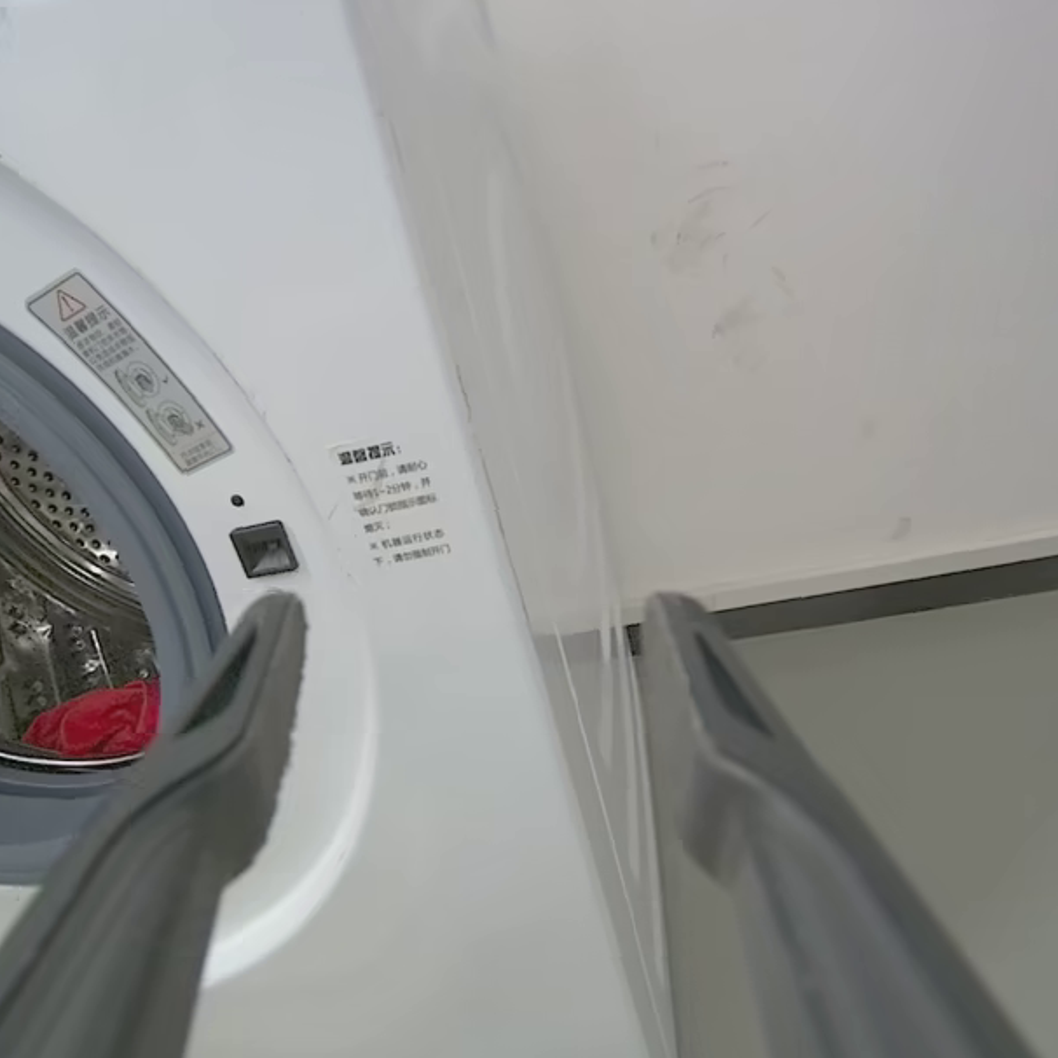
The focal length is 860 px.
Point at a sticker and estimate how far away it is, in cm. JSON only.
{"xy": [74, 311], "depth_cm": 31.4}
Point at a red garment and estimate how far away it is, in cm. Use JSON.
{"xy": [96, 725], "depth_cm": 59.1}
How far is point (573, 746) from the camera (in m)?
0.394
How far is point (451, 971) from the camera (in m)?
0.442
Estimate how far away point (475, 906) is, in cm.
41.5
